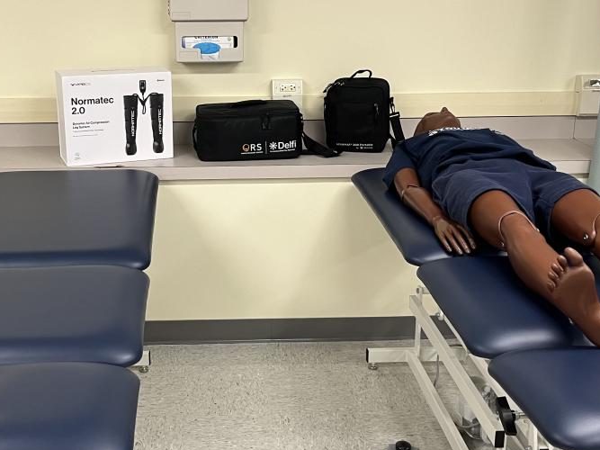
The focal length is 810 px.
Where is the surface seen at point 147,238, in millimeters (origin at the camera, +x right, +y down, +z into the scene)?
(-364, 33, 1913)

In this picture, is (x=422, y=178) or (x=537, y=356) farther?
(x=422, y=178)

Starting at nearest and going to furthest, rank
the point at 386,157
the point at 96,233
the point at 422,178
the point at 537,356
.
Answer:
the point at 537,356, the point at 96,233, the point at 422,178, the point at 386,157

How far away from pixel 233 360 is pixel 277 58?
1.07 metres

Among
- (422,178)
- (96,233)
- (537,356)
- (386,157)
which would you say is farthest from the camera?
(386,157)

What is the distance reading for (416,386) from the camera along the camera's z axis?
264 centimetres

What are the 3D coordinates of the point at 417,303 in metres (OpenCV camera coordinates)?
(0.35, 0.23, 2.43)

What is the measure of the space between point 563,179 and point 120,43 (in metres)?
1.56

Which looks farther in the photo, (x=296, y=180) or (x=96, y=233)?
(x=296, y=180)

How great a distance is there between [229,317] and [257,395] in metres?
0.38

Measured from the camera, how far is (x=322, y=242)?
280 cm

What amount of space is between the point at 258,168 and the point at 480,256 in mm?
963

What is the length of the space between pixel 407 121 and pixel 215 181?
0.78 meters

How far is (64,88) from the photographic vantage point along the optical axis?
98.3 inches

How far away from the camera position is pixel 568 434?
1.21 m

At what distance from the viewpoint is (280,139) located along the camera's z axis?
107 inches

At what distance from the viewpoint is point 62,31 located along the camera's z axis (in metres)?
2.75

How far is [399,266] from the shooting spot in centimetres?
288

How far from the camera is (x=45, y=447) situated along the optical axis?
1047 mm

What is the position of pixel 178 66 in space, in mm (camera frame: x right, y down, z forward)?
(-433, -567, 2831)

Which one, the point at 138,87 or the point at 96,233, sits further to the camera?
the point at 138,87

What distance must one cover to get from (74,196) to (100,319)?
835 millimetres

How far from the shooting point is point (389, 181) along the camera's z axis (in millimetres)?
2372
